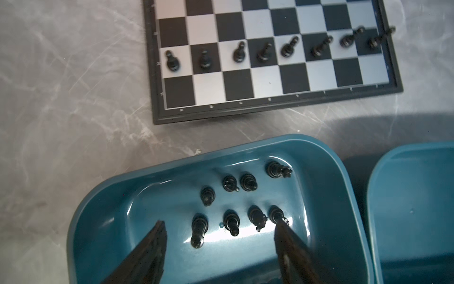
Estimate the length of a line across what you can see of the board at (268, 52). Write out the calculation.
Physical size ~ 31.4 cm
Endpoints: (148, 62), (392, 42)
Size in pixels = sqrt((392 - 148)**2 + (62 - 42)**2) = 245 px
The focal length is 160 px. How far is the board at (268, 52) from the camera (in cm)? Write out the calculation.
Depth = focal length * physical size / size in pixels = 160 * 31.4 / 245 = 20.5 cm
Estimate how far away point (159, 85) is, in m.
0.19
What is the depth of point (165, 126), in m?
0.20
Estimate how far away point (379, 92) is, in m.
0.20
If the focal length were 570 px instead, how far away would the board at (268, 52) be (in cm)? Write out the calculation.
Depth = focal length * physical size / size in pixels = 570 * 31.4 / 245 = 73.1 cm
